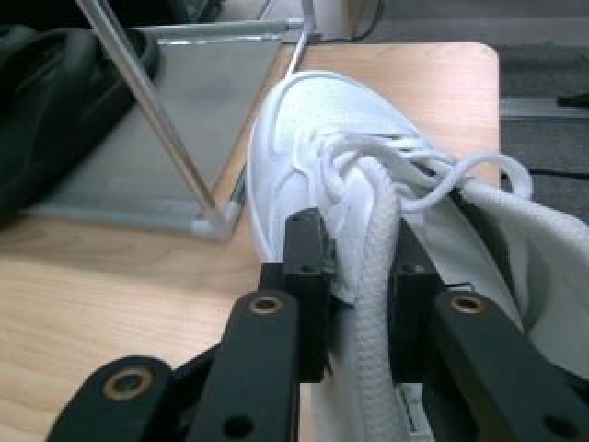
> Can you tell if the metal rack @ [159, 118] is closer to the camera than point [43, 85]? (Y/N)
Y
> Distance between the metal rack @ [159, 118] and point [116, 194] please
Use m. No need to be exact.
around 0.15 m
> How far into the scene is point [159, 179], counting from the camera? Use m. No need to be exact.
around 0.32 m
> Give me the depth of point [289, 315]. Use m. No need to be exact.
around 0.07 m
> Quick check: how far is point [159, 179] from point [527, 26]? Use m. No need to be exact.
around 1.53 m
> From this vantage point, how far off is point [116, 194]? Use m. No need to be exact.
around 0.32 m
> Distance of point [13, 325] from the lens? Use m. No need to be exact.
around 0.28 m
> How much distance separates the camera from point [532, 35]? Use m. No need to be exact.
around 1.32 m
